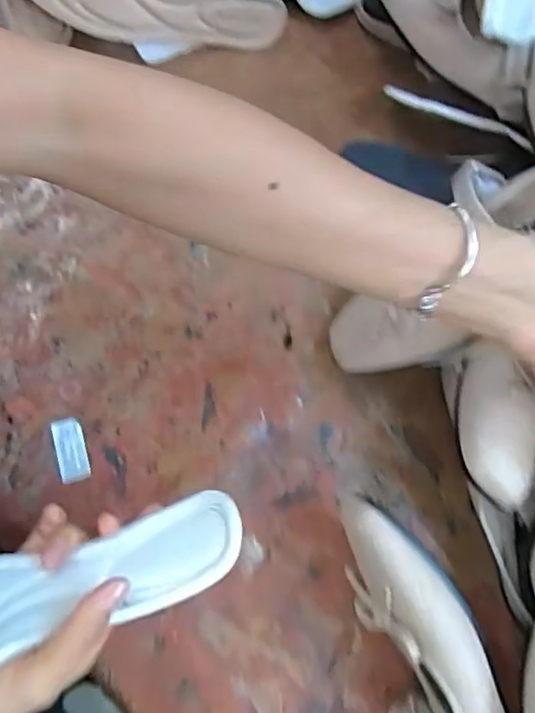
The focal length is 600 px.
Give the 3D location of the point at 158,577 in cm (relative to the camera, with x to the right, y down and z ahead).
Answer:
(-6.1, 11.5, 35.0)

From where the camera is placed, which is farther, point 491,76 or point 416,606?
point 491,76

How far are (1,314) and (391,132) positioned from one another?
381mm

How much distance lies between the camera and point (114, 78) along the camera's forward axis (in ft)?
0.76

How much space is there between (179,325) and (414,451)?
7.86 inches

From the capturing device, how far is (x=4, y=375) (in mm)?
447

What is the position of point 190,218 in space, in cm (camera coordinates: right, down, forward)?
(-3.7, -6.6, 27.5)

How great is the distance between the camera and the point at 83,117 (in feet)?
0.76

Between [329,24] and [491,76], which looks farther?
[329,24]

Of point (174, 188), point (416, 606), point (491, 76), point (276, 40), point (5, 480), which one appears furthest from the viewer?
point (276, 40)

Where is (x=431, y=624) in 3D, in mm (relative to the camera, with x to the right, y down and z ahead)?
(89, 144, 381)

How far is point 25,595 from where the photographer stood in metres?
0.35

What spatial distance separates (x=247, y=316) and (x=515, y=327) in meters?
0.23

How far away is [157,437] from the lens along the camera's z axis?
0.46 meters

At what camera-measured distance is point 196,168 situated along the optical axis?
0.25 metres

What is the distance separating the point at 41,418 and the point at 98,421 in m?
0.04

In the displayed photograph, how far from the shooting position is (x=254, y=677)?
44.3 centimetres

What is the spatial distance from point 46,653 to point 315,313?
0.28 m

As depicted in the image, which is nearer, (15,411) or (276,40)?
(15,411)

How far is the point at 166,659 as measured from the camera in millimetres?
437

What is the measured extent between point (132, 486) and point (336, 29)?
0.45 meters

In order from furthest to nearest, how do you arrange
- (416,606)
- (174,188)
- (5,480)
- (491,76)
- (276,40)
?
1. (276,40)
2. (491,76)
3. (5,480)
4. (416,606)
5. (174,188)

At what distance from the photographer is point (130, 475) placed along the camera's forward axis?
45.2cm
